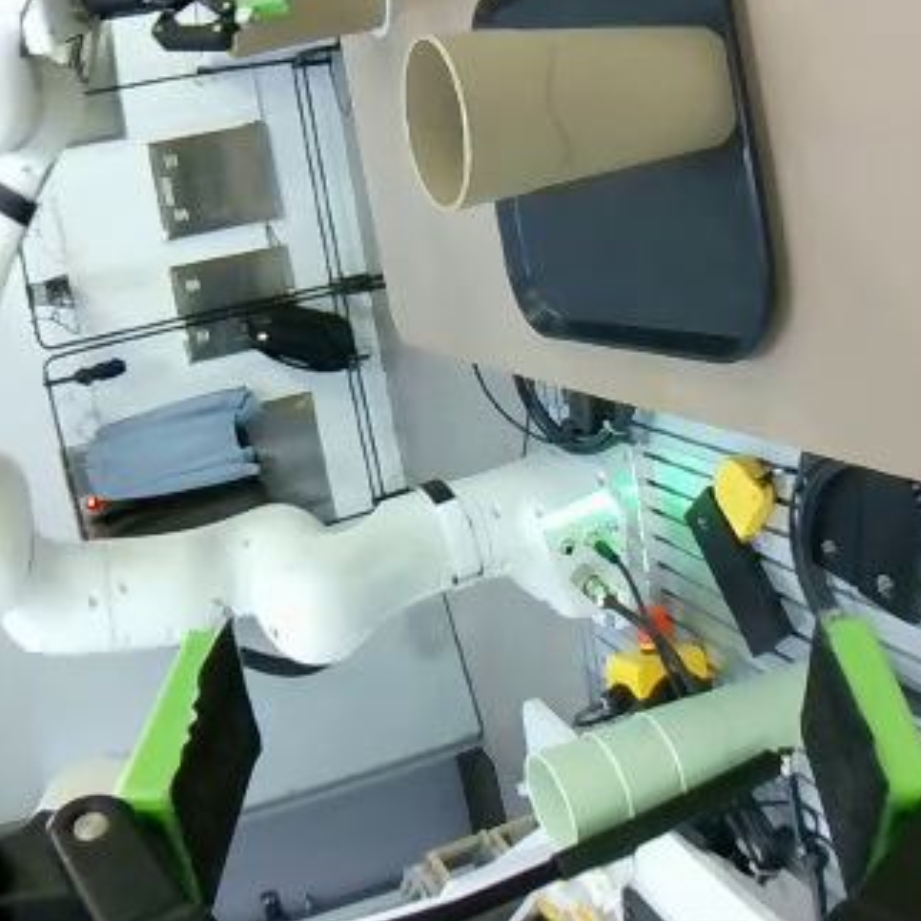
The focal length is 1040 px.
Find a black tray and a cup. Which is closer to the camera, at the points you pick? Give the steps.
Black tray: at (650, 258), depth ≈ 64.4 cm
Cup: at (516, 115), depth ≈ 45.7 cm
Comparison: 45.7 < 64.4
Closer to the camera: cup
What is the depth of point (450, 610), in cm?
457.7
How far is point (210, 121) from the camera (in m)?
4.207
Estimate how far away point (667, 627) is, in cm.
100.4
